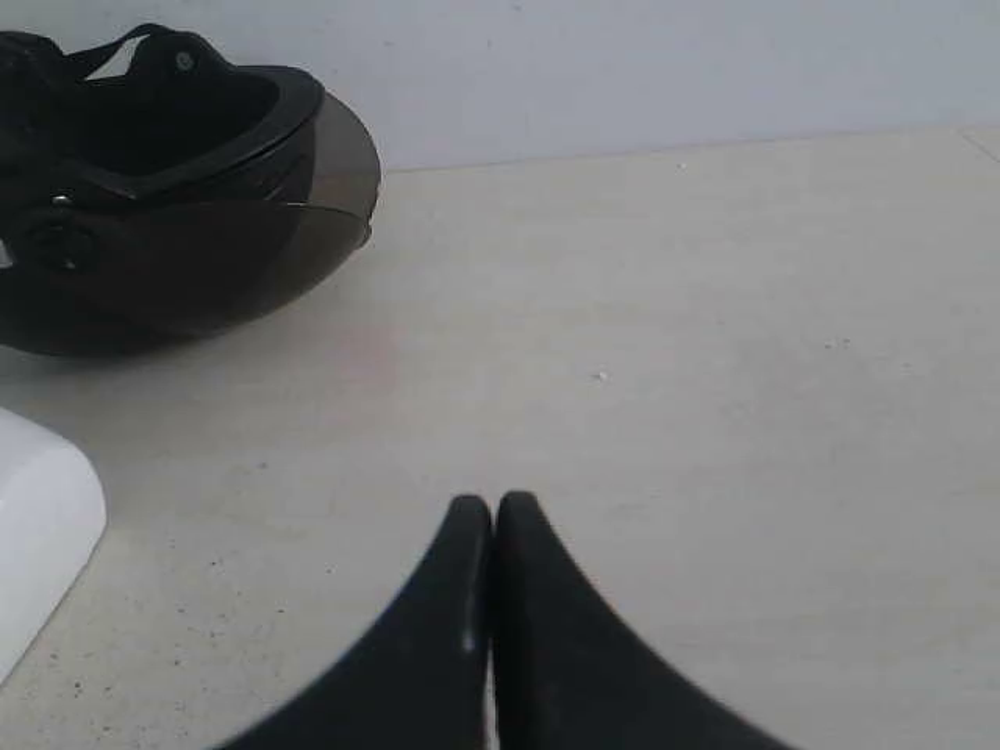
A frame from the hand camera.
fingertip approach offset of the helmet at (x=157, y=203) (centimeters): 24.9
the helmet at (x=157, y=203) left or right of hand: left
